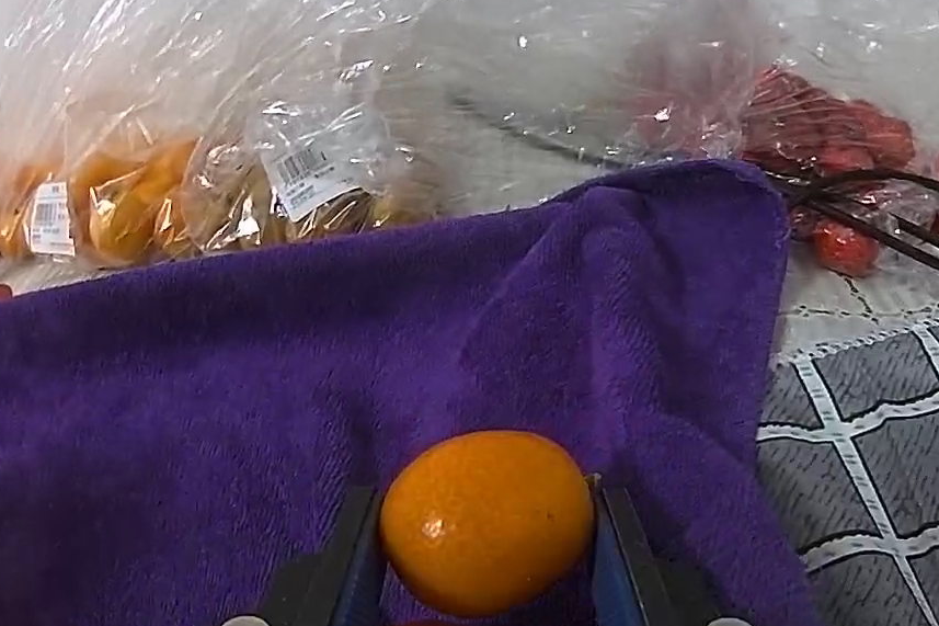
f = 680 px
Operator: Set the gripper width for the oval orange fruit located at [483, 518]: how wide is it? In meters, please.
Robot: 0.034 meters.
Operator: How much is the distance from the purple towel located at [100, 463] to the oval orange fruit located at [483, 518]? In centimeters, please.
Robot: 15.6 centimeters.
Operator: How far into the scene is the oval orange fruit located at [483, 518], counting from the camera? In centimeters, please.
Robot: 10.1 centimeters.
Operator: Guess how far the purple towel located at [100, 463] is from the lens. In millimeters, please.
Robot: 192 millimeters.
